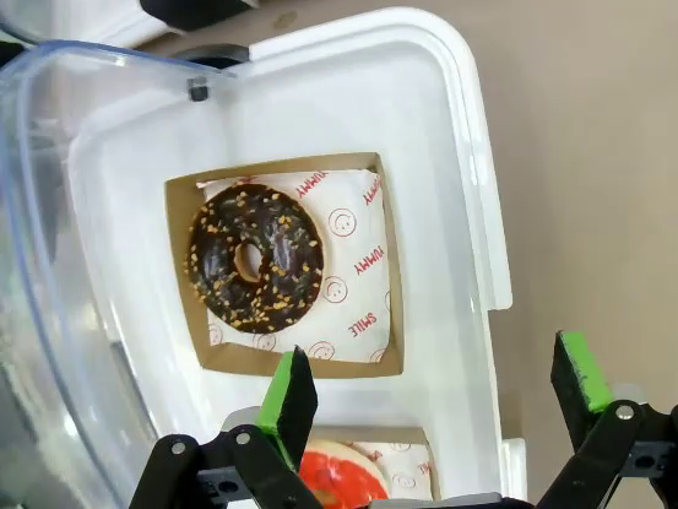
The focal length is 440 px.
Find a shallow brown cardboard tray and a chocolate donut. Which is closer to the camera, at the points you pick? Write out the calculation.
Shallow brown cardboard tray: pixel (236, 358), depth ≈ 28.1 cm
Chocolate donut: pixel (265, 299), depth ≈ 24.9 cm
Comparison: 24.9 < 28.1
Answer: chocolate donut
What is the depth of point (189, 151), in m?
0.281
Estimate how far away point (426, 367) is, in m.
0.280
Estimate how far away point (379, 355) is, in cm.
27.0
